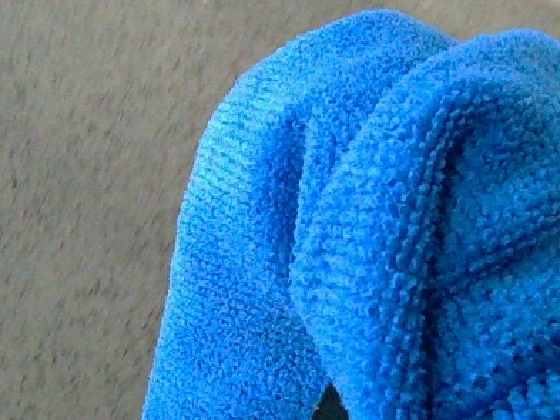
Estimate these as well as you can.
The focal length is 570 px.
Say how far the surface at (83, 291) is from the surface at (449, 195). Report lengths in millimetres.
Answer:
248mm
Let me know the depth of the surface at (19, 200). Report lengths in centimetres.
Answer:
29cm
